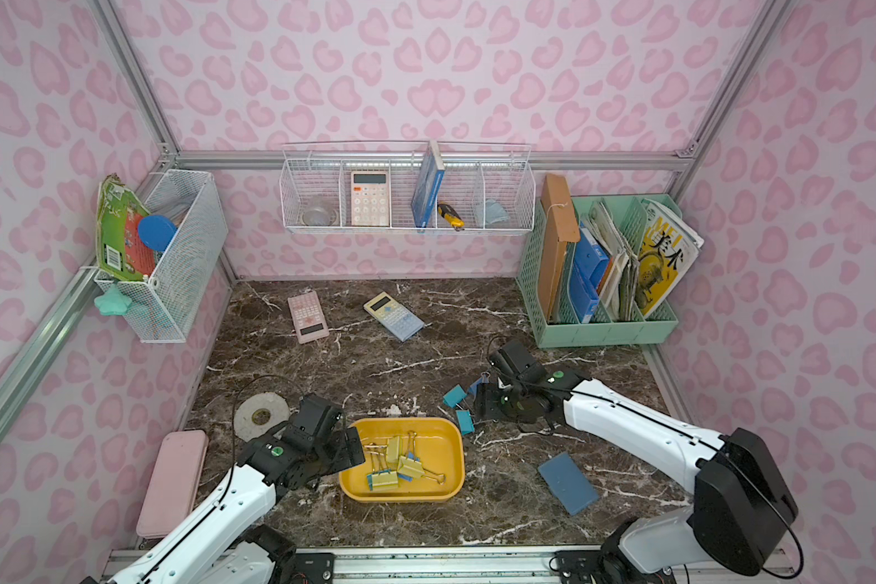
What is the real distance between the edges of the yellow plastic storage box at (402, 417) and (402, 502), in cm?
17.3
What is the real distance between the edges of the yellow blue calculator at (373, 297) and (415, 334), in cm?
16.7
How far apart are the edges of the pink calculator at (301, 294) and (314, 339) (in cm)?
14.4
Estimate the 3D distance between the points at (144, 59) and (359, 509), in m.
0.989
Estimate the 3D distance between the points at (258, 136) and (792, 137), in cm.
105.4
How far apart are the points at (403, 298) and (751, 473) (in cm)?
86.4
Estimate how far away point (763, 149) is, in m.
0.808
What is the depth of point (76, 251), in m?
0.689
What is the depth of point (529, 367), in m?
0.672
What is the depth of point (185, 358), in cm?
104.7
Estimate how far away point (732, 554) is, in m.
0.439
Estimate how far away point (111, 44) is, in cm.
77.1
